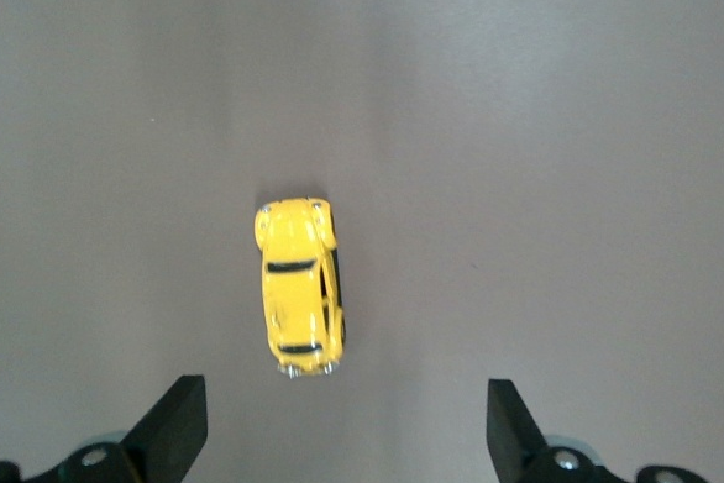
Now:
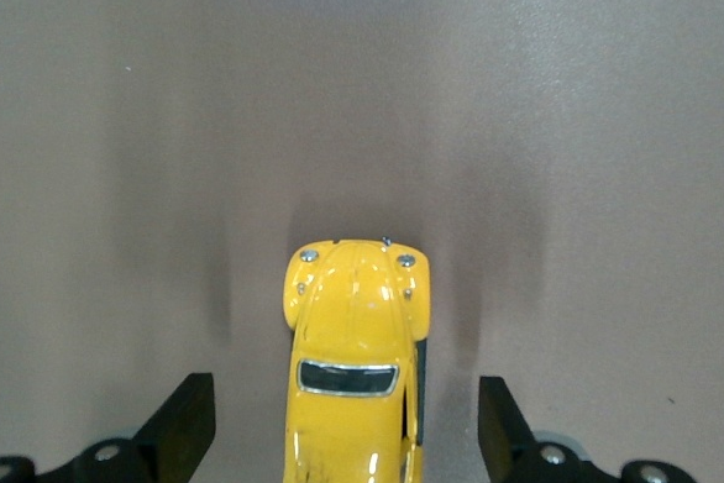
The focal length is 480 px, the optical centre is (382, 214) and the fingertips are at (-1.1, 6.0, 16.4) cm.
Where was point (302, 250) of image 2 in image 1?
[262, 207]
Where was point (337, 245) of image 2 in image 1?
[281, 203]
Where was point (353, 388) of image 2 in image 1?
[293, 271]
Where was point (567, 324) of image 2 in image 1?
[412, 229]
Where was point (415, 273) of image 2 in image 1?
[322, 211]
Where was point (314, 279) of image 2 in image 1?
[269, 221]
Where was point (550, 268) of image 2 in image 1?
[397, 194]
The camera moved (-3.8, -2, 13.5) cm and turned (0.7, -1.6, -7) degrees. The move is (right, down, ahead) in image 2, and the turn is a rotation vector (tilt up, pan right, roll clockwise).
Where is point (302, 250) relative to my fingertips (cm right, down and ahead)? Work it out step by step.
In image 1: (262, 207)
Lens distortion: small
With the camera's turn undone = (262, 207) rotated by (-0.7, 1.6, 7) degrees = (278, 199)
Parallax in y = 199 − 250 = -51 px
Pixels from centre = 199 − 214 = -15 px
Depth = (focal length × move down − pixels from centre × move ahead) ÷ parallax = (480 × (-2) − (-15) × 13.5) ÷ (-51) = (-960 − (-202.5)) ÷ (-51) = -757.5 ÷ (-51) = 14.9 cm
Right of the camera = (x − centre x) × depth ÷ focal length = (302 − 382) × 14.9 ÷ 480 = -2.5 cm
Down from the camera = (y − centre y) × depth ÷ focal length = (250 − 214) × 14.9 ÷ 480 = 1.1 cm
Offset = (right, down, depth) − fingertips = (-2.5, 1.1, 14.9) − (-1.1, 6.0, 16.4) = (-1.4, -4.9, -1.5) cm
If I closed now, would that point be between the fingertips? no
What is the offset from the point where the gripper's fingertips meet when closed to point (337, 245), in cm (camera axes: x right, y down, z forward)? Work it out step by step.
In image 1: (281, 203)
Lens distortion: small
With the camera's turn undone = (281, 203) rotated by (-0.7, 1.6, 7) degrees = (297, 198)
Parallax in y = 198 − 245 = -47 px
Pixels from centre = 198 − 214 = -16 px
Depth = (focal length × move down − pixels from centre × move ahead) ÷ parallax = (480 × (-2) − (-16) × 13.5) ÷ (-47) = (-960 − (-216)) ÷ (-47) = -744 ÷ (-47) = 15.8 cm
Right of the camera = (x − centre x) × depth ÷ focal length = (337 − 382) × 15.8 ÷ 480 = -1.5 cm
Down from the camera = (y − centre y) × depth ÷ focal length = (245 − 214) × 15.8 ÷ 480 = 1.0 cm
Offset = (right, down, depth) − fingertips = (-1.5, 1.0, 15.8) − (-1.1, 6.0, 16.4) = (-0.4, -5.0, -0.6) cm
If I closed now, would that point be between the fingertips? no
